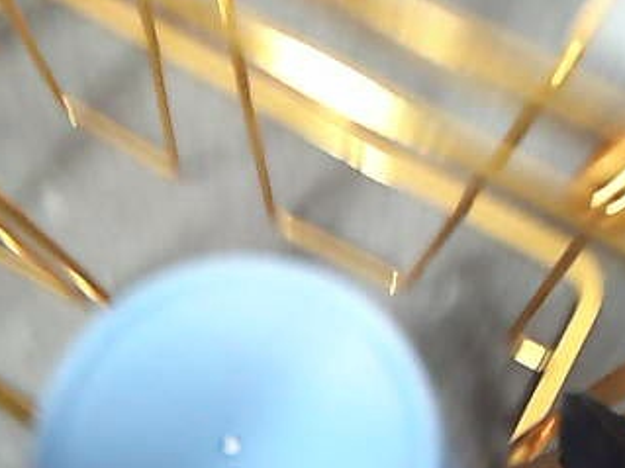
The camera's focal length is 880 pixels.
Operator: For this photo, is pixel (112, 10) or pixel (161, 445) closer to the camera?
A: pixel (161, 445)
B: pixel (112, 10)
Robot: A
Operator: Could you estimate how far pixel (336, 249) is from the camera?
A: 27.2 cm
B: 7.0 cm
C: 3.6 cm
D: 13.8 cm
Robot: A
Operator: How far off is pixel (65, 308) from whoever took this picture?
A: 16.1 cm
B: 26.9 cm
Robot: B
